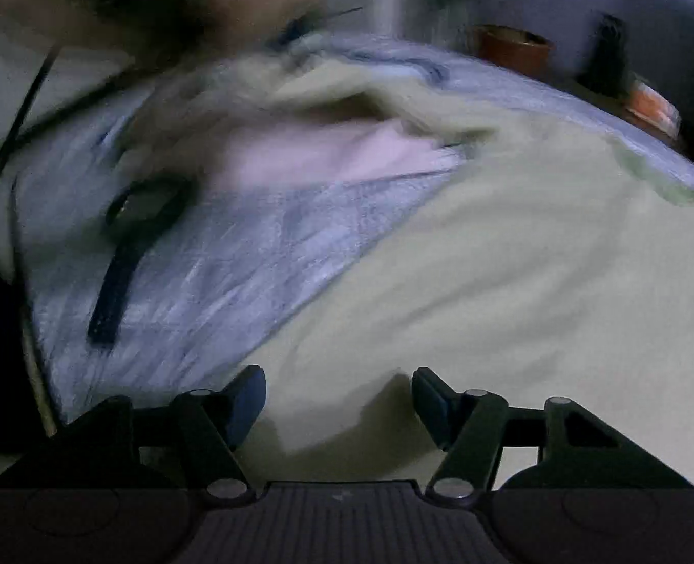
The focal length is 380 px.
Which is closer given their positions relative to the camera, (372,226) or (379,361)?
(379,361)

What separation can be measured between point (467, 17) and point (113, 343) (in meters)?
1.286

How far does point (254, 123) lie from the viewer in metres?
0.315

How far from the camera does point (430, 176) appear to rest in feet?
0.965

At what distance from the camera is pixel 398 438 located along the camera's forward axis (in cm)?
15.7

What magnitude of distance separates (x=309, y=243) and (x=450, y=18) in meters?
1.120

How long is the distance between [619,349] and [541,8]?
1368mm

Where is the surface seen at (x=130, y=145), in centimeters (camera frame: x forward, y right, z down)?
(31.3, -21.1, -13.5)

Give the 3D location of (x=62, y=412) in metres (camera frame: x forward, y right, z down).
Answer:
(0.167, -0.165, 0.075)

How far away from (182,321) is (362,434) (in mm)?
122

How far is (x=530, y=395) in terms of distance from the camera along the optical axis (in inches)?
6.43

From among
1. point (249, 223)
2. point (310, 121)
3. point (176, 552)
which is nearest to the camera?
point (176, 552)

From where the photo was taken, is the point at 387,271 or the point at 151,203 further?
the point at 151,203

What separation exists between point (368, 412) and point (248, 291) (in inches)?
4.00

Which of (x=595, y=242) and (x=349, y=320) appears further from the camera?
(x=595, y=242)

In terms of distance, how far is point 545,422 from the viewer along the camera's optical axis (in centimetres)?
7.8

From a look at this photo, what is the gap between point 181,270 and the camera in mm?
234

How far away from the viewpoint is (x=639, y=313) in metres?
0.196

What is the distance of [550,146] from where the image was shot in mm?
331

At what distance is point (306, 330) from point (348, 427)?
58 millimetres

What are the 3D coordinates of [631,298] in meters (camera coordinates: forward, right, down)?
(0.203, 0.190, 0.010)

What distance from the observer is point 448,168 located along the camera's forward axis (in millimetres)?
302

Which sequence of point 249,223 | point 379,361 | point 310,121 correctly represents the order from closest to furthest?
point 379,361
point 249,223
point 310,121
